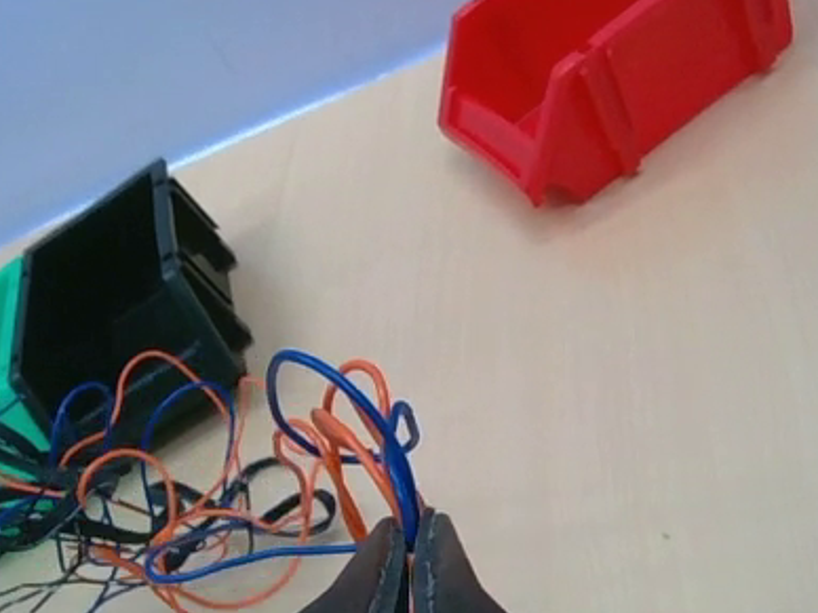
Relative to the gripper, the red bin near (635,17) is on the right.
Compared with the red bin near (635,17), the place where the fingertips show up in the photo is lower.
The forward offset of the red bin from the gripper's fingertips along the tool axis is 314 mm.
